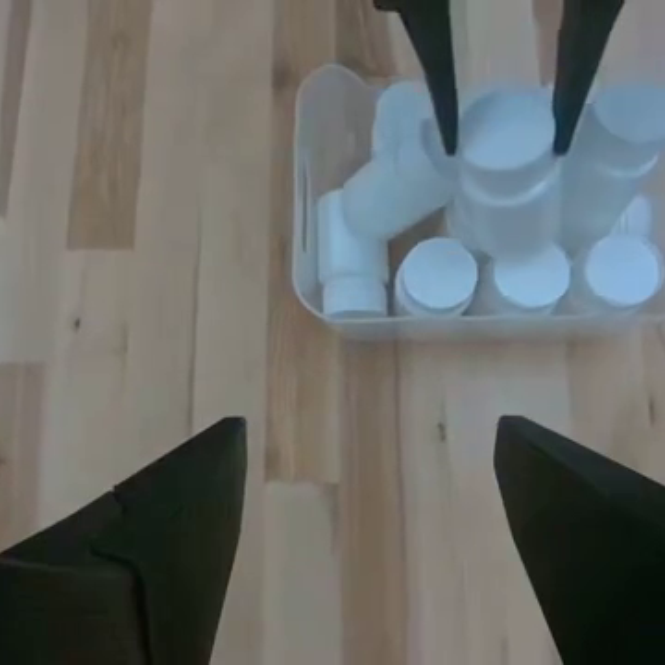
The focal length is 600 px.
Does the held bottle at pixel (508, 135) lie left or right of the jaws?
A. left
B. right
B

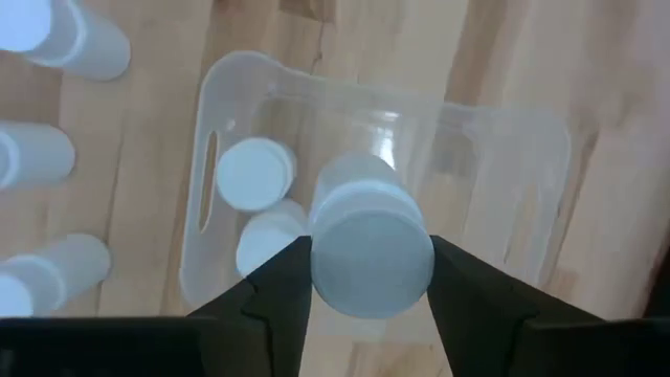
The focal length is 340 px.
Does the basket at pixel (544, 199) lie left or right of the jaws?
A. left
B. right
B

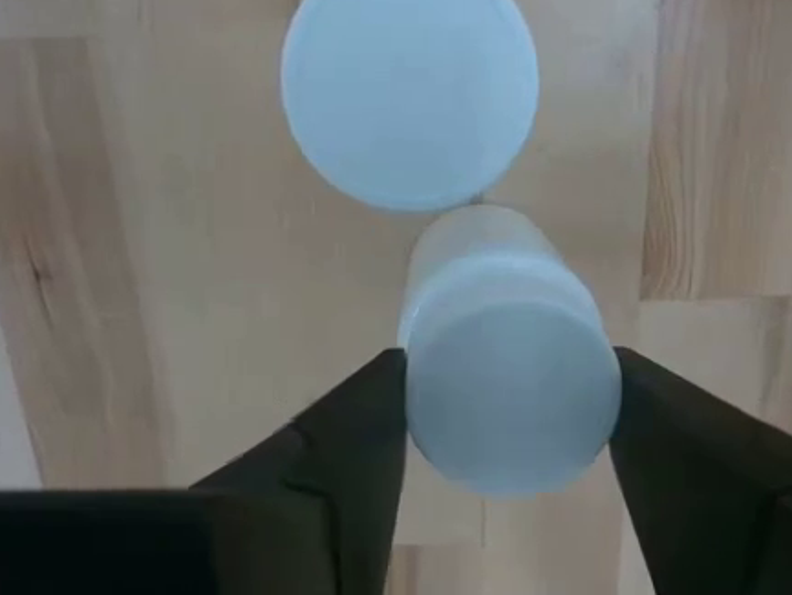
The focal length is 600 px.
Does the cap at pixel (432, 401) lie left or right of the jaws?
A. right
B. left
B

